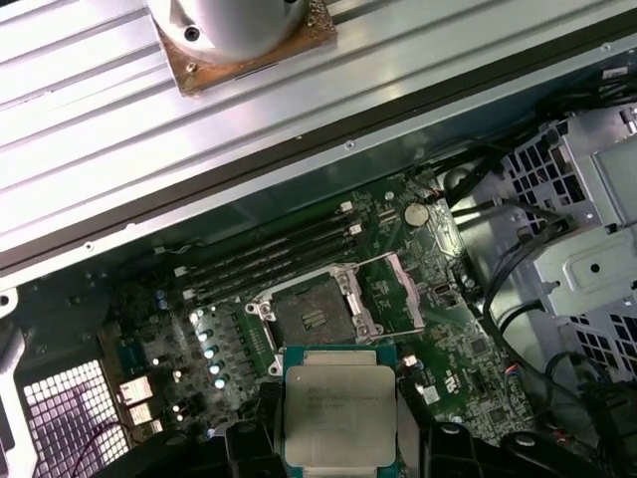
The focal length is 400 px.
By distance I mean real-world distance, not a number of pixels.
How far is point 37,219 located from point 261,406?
34.6 cm

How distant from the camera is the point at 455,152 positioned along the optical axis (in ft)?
1.166

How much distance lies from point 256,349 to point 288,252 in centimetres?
8.6

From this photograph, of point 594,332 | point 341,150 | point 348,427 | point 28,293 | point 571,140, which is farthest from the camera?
point 594,332

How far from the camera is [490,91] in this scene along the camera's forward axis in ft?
0.635

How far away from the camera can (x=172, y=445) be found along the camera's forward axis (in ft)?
0.337

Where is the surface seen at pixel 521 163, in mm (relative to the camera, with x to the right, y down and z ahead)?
(169, -65, 324)

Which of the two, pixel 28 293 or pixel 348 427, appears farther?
pixel 28 293

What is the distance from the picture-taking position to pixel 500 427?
0.327 metres

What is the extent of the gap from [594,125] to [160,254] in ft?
1.063

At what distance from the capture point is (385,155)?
0.897 feet

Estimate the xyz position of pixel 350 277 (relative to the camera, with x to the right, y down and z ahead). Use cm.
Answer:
(2.8, 2.8, 32.7)

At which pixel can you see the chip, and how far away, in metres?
(338, 412), 0.148 metres

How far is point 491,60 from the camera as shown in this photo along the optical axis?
14.44 inches

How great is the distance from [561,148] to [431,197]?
0.335 ft

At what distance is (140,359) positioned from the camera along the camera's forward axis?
0.331 meters

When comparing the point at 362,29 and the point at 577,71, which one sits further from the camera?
the point at 362,29

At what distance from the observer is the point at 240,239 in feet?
1.115
